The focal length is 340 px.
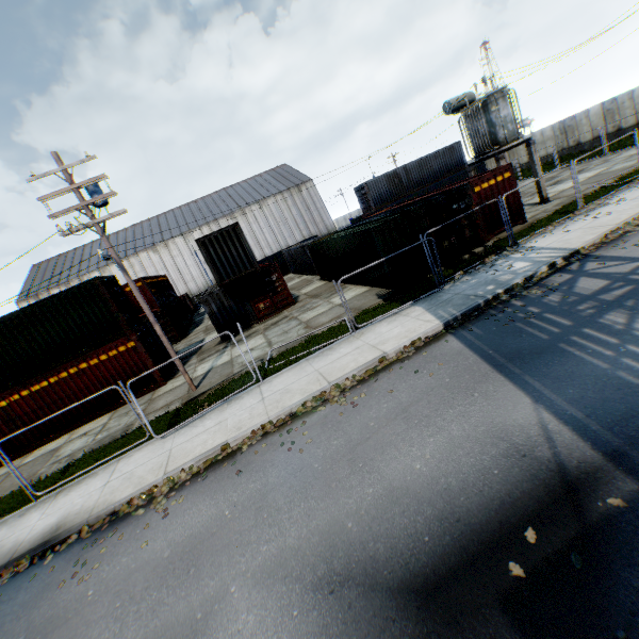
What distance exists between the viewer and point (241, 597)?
483 centimetres

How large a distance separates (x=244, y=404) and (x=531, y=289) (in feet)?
30.8

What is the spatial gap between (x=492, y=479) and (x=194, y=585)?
16.0 ft

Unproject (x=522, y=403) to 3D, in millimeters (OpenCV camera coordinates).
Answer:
(3592, 1485, 6017)

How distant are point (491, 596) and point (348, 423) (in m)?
4.29

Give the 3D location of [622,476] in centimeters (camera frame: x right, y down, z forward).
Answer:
(373, 194, 417)

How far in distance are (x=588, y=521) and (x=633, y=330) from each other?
178 inches

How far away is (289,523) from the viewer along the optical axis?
573 cm

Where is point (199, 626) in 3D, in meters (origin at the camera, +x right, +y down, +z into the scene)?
(-1.65, 4.23, 4.70)

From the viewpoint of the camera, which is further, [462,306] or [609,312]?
[462,306]

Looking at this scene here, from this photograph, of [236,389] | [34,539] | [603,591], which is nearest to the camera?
[603,591]

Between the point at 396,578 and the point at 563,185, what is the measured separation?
25.5m

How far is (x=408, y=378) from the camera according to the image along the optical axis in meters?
8.39

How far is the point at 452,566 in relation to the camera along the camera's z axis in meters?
4.06

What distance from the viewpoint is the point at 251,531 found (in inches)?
232

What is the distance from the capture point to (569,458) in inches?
184

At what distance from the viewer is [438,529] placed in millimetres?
4536

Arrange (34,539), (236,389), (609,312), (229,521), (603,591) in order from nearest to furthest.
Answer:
(603,591) → (229,521) → (609,312) → (34,539) → (236,389)

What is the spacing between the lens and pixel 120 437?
1291 centimetres

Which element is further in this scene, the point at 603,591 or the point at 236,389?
the point at 236,389

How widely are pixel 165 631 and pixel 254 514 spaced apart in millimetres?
1913

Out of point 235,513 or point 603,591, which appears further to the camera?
point 235,513

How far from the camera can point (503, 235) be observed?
16.4 meters
